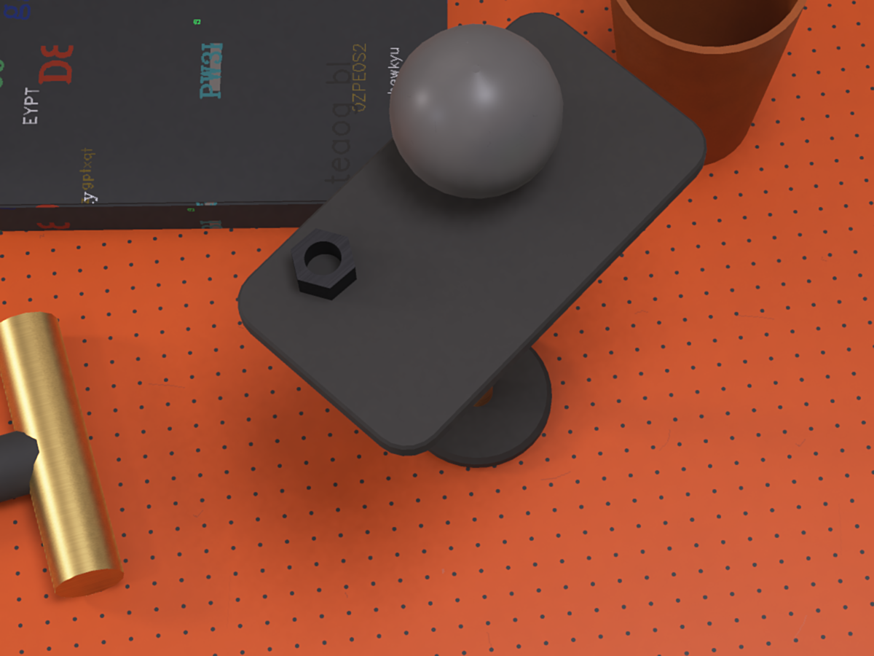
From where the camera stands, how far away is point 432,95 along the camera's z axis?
2.462ft

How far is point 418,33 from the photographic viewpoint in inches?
38.57

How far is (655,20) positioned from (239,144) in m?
0.176

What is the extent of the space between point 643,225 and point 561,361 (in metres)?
0.163

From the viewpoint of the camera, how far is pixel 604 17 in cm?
100.7

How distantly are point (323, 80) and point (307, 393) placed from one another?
0.428 ft

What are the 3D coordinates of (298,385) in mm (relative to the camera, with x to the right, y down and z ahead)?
(-55, 23, 944)

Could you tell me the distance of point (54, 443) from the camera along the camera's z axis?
908 millimetres

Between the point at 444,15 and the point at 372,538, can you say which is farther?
the point at 444,15

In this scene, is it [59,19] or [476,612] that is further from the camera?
[59,19]

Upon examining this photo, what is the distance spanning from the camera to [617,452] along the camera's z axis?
931 millimetres

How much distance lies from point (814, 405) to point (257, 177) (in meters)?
0.240

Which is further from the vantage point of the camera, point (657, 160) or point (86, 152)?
point (86, 152)

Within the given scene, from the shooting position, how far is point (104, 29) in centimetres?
98.4

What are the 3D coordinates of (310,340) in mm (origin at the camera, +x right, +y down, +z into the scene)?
(-41, 4, 775)

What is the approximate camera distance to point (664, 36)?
0.873 metres

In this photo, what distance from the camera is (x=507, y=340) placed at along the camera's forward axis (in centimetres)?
77.4

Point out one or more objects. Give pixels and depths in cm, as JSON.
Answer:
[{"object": "ball", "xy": [475, 111], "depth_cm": 74.6}]
